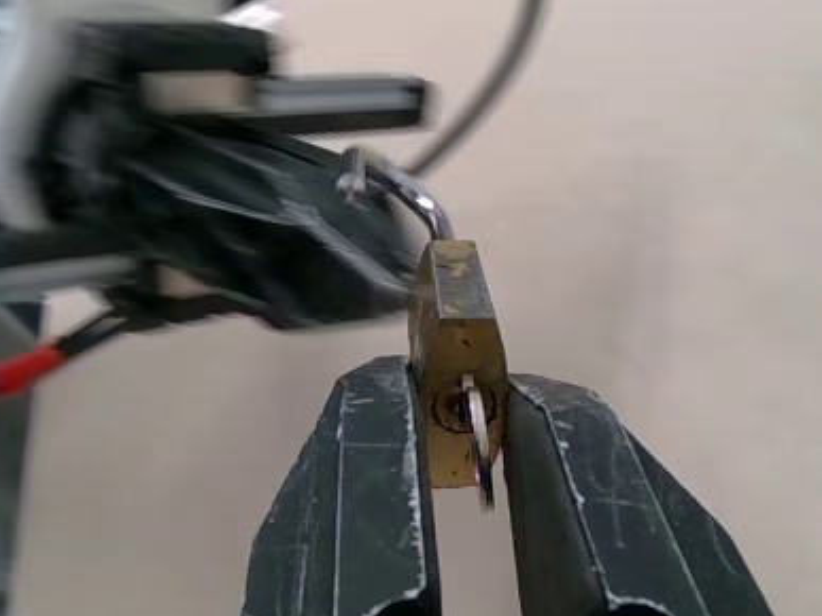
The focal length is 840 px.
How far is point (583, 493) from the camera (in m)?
0.069
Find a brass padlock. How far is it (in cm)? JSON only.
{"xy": [453, 321], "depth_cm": 9.4}
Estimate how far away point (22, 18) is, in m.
0.170
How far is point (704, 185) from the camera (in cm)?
29.6
